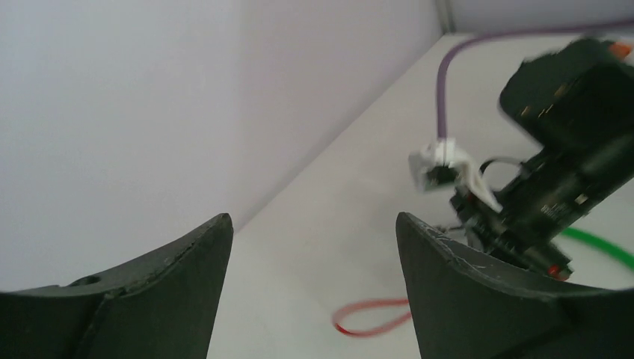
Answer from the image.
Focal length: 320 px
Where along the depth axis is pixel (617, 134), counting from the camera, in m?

~0.221m

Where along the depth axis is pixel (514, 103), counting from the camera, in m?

~0.235m

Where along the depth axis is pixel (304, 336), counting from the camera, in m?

~0.484m

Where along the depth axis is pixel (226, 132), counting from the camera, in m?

~0.632m

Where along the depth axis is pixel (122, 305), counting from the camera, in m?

~0.065m

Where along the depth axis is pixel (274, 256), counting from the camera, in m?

~0.620m

